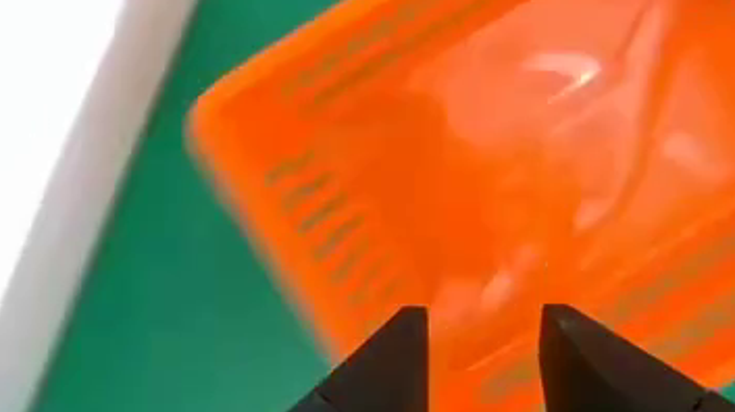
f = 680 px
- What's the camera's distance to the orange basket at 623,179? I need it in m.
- 0.196 m
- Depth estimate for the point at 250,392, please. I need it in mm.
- 212 mm
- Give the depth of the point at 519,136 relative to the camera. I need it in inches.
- 7.7 in
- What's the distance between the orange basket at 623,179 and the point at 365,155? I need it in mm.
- 77 mm
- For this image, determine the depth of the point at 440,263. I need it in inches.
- 7.9 in
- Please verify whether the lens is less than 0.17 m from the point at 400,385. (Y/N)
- Y
